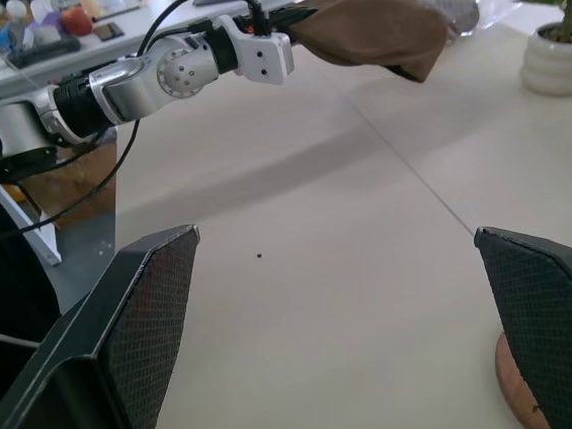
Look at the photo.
Input: From this vantage point, how far off is the spot at pixel <199, 49>? Report lengths in millimetres.
Output: Approximately 408 millimeters.
Input: How far does the camera sit from the spot at pixel <261, 258>? Report lengths in millimetres.
Output: Approximately 444 millimeters.
Input: For this image, determine the depth of the spot at pixel <118, 94>. Report lengths in millimetres.
Output: Approximately 384 millimeters.
Input: Distance of the spot at pixel <261, 258> relative to the spot at pixel <153, 52>? Report lengths in millimetres.
Output: Approximately 244 millimeters.
Input: Say which is more distant from the camera: the spot at pixel <24, 370> or the spot at pixel <436, 146>.
Output: The spot at pixel <436, 146>.
Input: How distant is the spot at pixel <436, 146> from the spot at pixel <70, 81>? Report lengths in millimetres.
Output: Approximately 453 millimeters.
Input: In this picture, how far from the camera is the spot at pixel <153, 52>? Report lengths in millimetres.
Output: Approximately 402 millimeters.
